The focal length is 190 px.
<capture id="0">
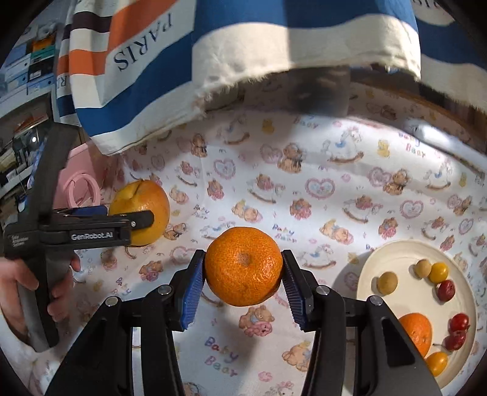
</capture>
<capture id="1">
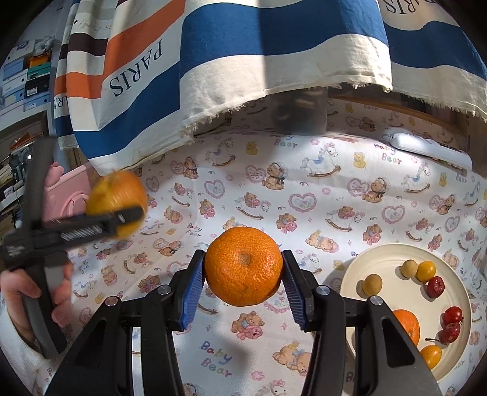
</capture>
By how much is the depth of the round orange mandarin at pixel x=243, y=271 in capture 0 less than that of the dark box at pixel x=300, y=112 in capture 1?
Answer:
11.3 cm
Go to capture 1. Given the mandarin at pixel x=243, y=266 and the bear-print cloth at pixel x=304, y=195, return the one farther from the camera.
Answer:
the bear-print cloth
